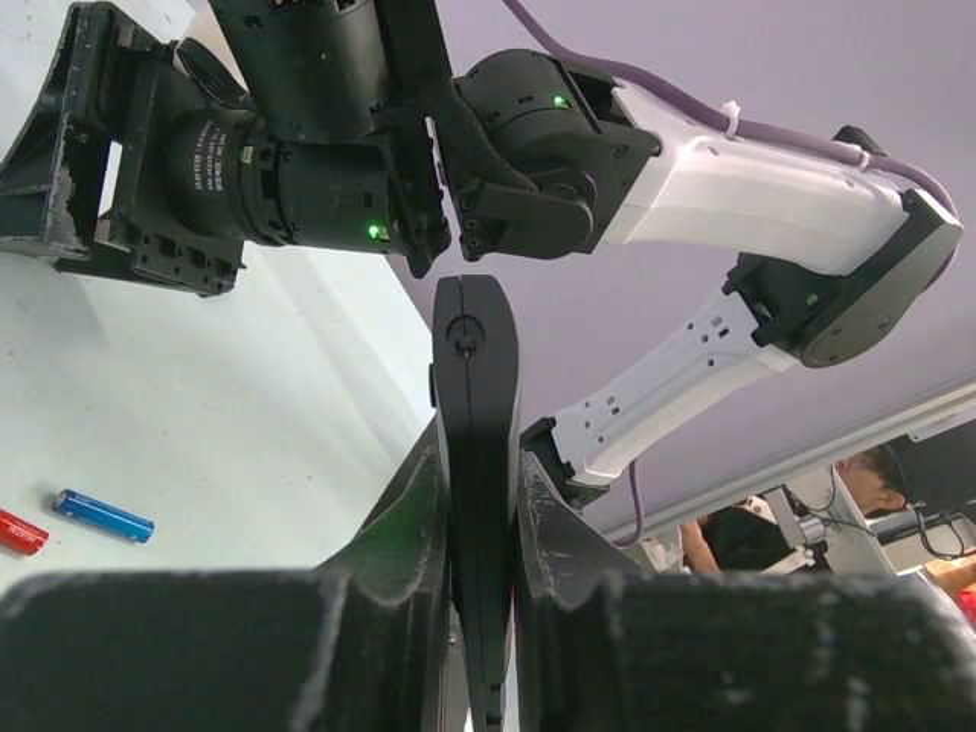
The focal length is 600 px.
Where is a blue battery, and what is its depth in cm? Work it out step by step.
Pixel: (72, 504)
Opposite edges: (55, 497), (150, 535)
Size in pixels = sqrt((150 - 55)^2 + (535 - 497)^2) = 102 px
Actual size ≈ 4.4 cm
Distance = focal length * actual size / size in pixels = 600 * 4.4 / 102 = 25.9 cm
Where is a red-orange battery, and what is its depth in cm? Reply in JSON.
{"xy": [19, 534], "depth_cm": 23.4}
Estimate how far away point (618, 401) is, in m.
0.48
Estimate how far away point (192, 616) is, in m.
0.04
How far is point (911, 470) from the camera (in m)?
0.88
